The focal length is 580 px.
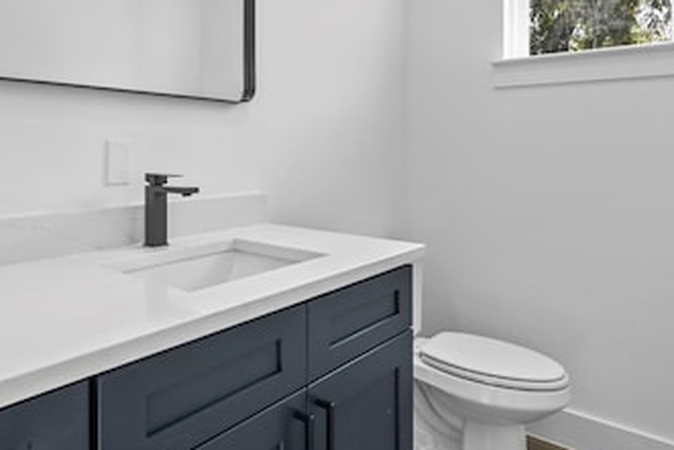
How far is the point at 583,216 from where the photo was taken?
227 centimetres

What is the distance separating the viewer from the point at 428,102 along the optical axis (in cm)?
253

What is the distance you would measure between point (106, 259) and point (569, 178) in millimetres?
1715

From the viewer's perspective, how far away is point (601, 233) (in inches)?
88.4

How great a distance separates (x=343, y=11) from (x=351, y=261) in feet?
3.95

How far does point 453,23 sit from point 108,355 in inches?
83.6

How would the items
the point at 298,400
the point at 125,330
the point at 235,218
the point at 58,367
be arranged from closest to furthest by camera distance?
the point at 58,367
the point at 125,330
the point at 298,400
the point at 235,218

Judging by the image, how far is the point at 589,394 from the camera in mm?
2337

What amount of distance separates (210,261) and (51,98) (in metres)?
0.56

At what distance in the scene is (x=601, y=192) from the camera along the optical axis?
2219 mm

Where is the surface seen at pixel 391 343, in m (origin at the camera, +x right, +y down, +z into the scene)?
(0.11, 0.26, 1.42)

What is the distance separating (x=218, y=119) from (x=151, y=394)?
3.25 feet

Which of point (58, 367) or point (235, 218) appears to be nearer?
point (58, 367)

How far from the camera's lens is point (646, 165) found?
2132 millimetres

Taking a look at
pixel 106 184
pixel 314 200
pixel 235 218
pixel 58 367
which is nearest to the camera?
pixel 58 367

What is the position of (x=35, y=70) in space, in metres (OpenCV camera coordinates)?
(-0.66, -0.34, 1.14)

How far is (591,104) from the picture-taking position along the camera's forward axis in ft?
7.18

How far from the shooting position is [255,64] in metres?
1.71

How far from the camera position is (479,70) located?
7.81 ft

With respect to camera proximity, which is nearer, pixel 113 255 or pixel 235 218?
pixel 113 255

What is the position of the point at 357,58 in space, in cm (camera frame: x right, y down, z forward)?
(7, -65, 221)

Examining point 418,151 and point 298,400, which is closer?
point 298,400

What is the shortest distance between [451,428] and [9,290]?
1667 mm
